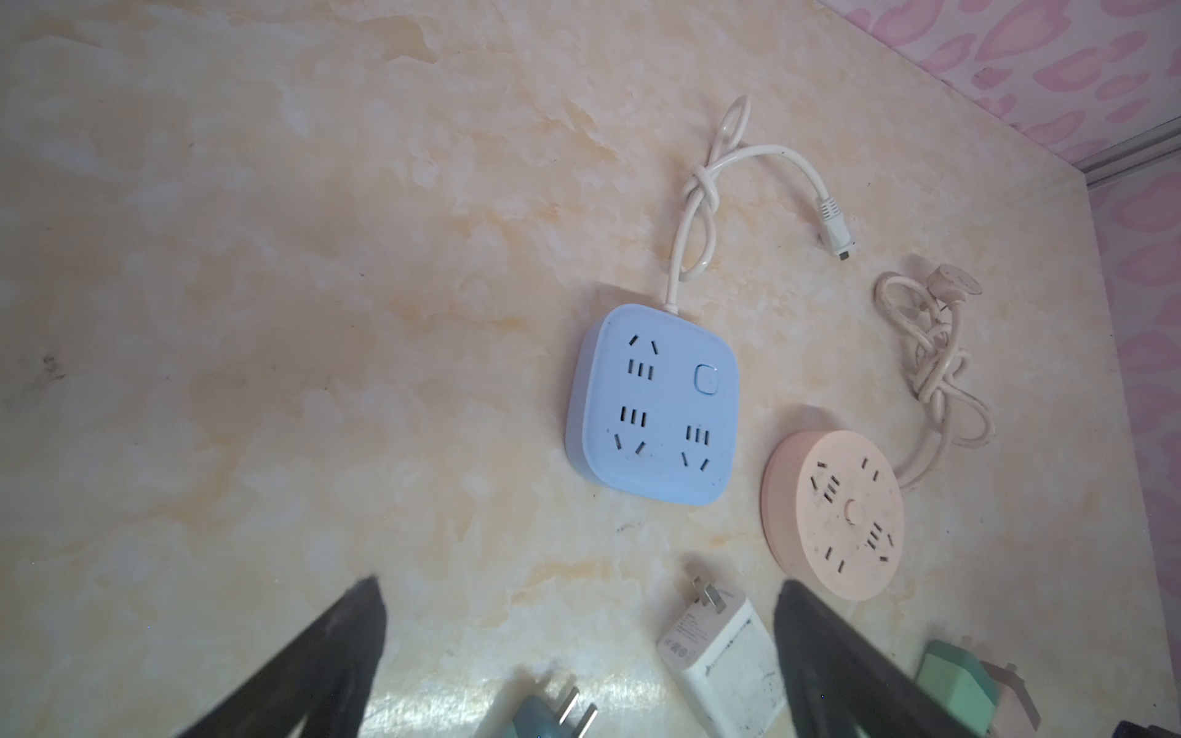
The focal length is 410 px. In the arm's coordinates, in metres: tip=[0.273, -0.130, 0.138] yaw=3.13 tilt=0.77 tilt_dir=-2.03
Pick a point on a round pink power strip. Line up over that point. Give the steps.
Round pink power strip: at (834, 521)
Going straight down, the gripper lands at: (480, 525)
Error right in the image ≈ 0.216 m
Error up in the image ≈ -0.005 m
Image right, in the arm's axes = (cos(yaw), sin(yaw)) = (cos(3.13), sin(3.13)) = (-1.000, 0.012)
Image up, in the arm's axes = (-sin(yaw), cos(yaw)) = (-0.012, -1.000)
Move = error right · image right + error up · image up = 0.216 · (-1.000, 0.012) + (-0.005) · (-0.012, -1.000) = (-0.216, 0.008) m
Target = tip + move = (0.273, -0.130) + (-0.216, 0.008) = (0.057, -0.122) m
Length of the move = √((-0.216)² + 0.008²) = 0.216 m
Lined up already (within 0.02 m)? 0.216 ≥ 0.02, so no
